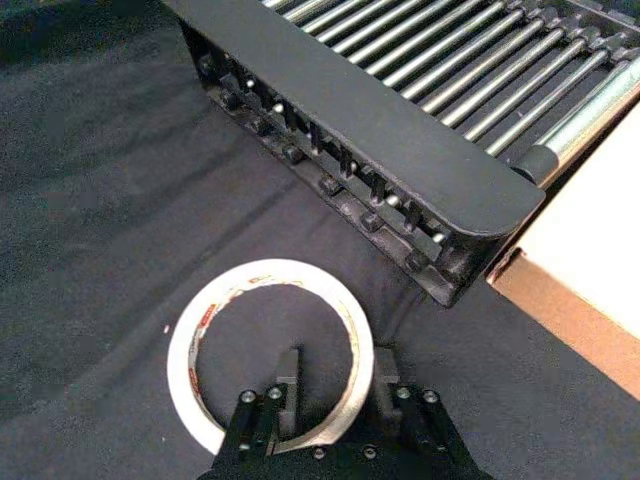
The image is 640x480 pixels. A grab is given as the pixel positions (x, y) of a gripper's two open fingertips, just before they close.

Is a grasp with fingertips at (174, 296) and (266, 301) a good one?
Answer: No

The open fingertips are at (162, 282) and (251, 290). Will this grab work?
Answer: No

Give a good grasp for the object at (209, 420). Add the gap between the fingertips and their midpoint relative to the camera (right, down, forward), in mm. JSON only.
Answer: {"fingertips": [[314, 450], [319, 259]], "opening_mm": 90, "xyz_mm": [-3, 47, 187]}

